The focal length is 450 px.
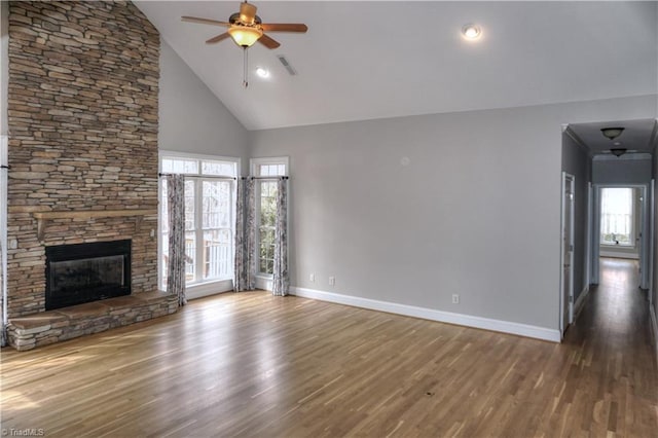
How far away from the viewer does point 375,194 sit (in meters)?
6.90

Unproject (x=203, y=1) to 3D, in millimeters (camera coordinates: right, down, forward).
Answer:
(-1574, -2717, 5566)

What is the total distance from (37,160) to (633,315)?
859cm

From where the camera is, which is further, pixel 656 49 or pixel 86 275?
pixel 86 275

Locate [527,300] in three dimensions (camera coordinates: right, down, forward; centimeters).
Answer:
(252, 103, 564)

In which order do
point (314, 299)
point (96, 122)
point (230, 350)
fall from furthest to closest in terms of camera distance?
1. point (314, 299)
2. point (96, 122)
3. point (230, 350)

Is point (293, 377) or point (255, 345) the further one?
point (255, 345)

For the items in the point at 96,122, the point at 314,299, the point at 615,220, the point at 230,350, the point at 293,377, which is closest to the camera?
the point at 293,377

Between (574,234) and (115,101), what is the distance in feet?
22.8

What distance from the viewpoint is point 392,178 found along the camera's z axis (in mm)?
6723

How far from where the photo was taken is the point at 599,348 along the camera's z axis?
528cm

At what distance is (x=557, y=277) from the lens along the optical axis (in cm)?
545

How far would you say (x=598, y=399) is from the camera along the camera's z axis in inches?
154

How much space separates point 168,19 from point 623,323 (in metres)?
7.80

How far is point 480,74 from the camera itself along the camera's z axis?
17.5 ft

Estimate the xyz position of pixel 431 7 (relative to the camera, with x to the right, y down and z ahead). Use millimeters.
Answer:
(1057, -2184, 4605)

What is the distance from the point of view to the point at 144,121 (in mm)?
6637

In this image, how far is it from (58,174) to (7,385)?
104 inches

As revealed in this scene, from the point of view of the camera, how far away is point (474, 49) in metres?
4.98

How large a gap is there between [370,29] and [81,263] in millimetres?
4790

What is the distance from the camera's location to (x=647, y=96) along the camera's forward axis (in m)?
4.92

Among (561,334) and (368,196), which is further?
(368,196)

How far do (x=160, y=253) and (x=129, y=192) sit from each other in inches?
43.1
